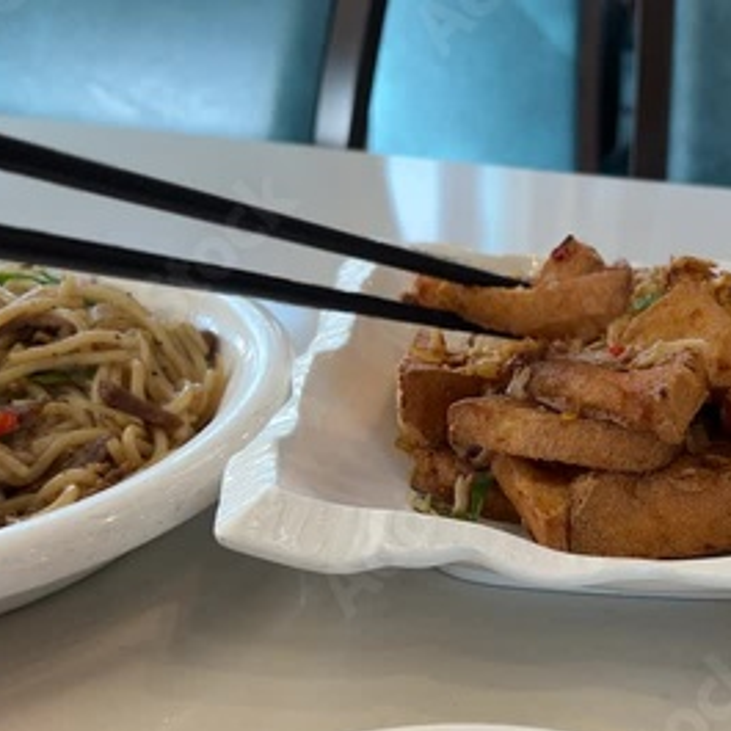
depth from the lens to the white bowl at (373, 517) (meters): 0.607
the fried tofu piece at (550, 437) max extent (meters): 0.067
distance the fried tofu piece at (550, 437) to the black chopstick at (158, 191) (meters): 0.137
